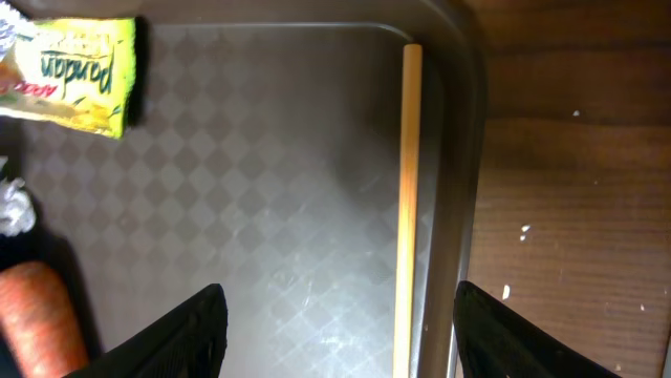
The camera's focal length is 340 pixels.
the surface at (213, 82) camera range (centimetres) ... 16.3
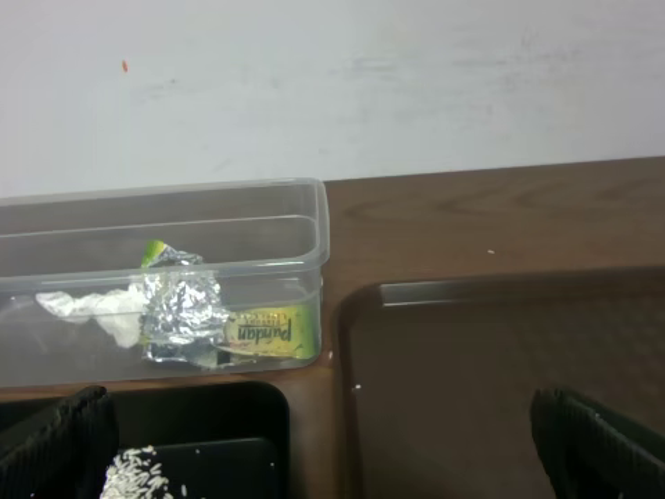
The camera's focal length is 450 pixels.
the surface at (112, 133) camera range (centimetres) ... 57.8
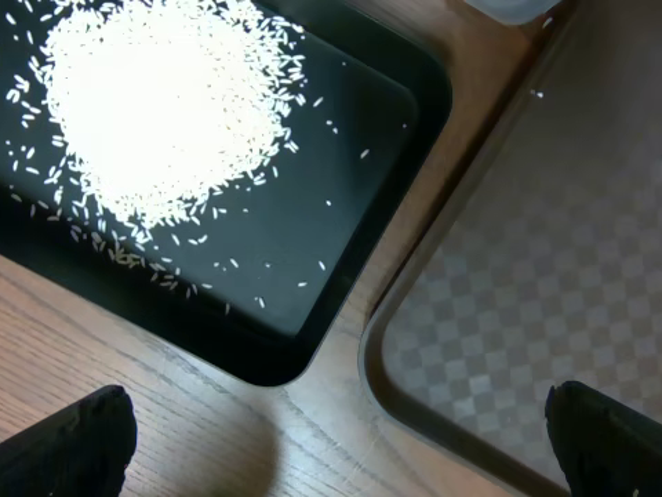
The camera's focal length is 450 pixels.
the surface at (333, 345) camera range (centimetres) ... 26.9
